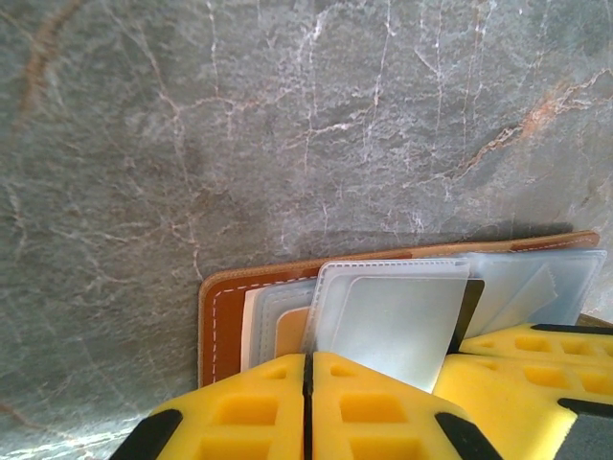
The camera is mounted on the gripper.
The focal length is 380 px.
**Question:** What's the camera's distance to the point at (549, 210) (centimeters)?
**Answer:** around 13.6 centimeters

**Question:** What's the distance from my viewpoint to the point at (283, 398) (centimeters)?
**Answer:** around 6.8 centimeters

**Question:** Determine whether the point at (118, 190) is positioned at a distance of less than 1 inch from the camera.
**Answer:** no

